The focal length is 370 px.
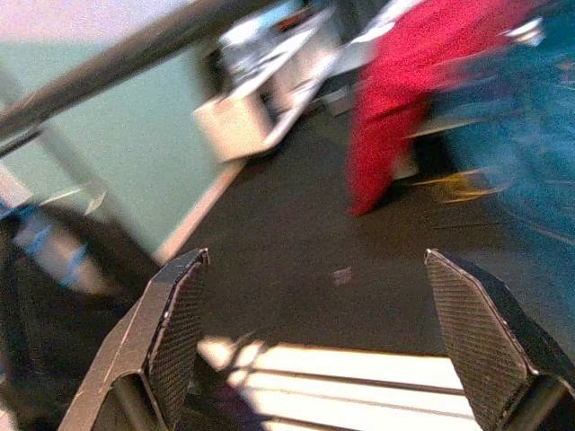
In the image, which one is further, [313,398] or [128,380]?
[313,398]

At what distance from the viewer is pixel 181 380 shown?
7.8 centimetres

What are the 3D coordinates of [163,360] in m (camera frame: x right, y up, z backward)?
(-0.025, -0.030, -0.073)

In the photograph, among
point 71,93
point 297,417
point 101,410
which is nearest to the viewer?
point 101,410

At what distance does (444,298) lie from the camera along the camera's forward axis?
0.332 ft

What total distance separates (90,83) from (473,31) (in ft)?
3.667

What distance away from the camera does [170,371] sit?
7.6 cm

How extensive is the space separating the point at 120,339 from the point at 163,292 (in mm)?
16

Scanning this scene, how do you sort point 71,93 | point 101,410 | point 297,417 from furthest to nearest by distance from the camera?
point 297,417, point 71,93, point 101,410

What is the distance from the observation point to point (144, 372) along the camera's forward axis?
6.7 centimetres

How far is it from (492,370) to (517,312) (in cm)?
1.4

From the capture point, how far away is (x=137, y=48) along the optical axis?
15.4cm

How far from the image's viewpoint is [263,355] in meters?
1.024

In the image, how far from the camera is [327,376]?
90.4 centimetres

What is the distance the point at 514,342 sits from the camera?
0.071m

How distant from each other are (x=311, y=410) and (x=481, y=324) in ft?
2.950

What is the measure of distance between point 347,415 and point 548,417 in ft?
2.854

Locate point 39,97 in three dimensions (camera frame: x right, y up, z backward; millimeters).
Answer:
(-133, 61, -195)

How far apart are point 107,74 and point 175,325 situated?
0.458 ft

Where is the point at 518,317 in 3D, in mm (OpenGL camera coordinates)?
(49, -23, -78)

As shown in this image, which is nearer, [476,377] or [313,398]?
[476,377]

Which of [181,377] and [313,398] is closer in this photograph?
[181,377]

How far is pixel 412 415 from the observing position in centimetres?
77.2
